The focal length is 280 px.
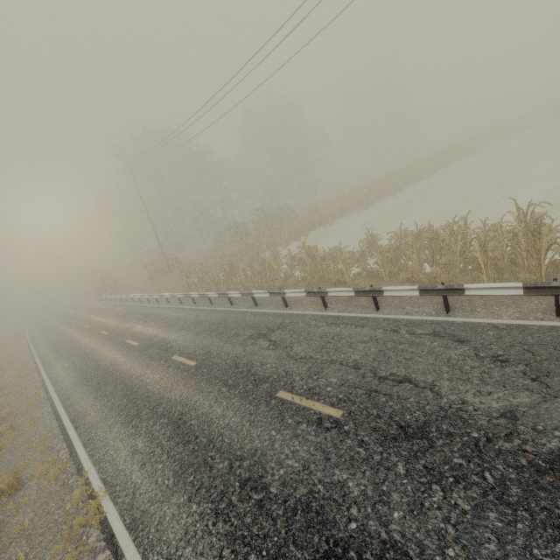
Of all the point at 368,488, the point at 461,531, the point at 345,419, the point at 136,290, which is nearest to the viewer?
the point at 461,531

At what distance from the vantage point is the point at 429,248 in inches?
426

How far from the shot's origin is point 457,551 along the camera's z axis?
3.14 metres

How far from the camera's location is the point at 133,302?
85.7 feet

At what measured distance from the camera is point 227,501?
4727 mm

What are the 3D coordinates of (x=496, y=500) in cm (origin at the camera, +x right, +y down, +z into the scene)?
(263, 268, 340)

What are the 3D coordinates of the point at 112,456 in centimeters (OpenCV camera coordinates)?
(-418, 439, 698)

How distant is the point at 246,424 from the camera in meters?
6.12

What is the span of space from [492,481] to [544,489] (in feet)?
1.67

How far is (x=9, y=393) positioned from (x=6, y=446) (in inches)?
287

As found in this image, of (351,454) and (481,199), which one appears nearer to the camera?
(351,454)

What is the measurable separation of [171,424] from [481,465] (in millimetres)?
6521

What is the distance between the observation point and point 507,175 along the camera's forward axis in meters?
20.4

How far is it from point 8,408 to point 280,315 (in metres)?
12.7

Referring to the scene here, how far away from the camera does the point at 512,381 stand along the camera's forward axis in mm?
4754

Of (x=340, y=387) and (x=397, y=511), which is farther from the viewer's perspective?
(x=340, y=387)

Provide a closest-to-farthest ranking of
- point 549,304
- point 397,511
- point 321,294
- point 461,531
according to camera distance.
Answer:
point 461,531, point 397,511, point 549,304, point 321,294

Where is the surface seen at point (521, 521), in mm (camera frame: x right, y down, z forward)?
(2731, 2721, 3160)

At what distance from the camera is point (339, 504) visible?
4.02 metres

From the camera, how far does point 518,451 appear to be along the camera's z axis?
3.78 meters

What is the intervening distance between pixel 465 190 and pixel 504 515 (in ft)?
77.3
